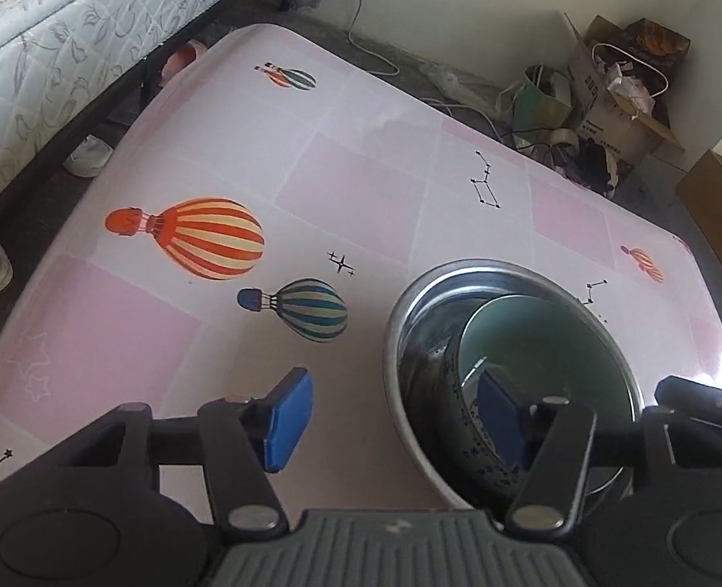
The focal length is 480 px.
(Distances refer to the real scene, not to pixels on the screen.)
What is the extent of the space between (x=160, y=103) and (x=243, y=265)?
180 millimetres

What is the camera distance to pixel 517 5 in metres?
1.411

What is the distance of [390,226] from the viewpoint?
34.4 centimetres

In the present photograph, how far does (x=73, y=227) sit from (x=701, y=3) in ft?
6.233

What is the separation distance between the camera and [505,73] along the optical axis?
1.609m

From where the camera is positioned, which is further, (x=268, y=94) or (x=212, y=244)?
(x=268, y=94)

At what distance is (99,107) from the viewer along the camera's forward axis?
0.624 meters

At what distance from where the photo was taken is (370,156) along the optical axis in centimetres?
38.3

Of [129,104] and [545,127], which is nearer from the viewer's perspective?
[129,104]

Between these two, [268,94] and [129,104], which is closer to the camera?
[268,94]

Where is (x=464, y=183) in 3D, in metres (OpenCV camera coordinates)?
(0.091, -0.096, 0.408)

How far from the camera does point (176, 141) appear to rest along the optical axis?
1.024 ft

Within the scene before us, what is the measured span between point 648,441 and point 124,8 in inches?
30.24

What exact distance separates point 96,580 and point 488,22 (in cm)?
181.5

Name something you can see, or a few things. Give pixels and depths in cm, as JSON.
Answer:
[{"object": "bed", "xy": [38, 38], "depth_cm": 40.3}]

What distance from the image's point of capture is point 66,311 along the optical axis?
0.713ft

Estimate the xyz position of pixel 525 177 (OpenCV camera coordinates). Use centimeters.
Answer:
(16.6, -11.7, 45.7)

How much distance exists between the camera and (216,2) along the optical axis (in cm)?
89.4
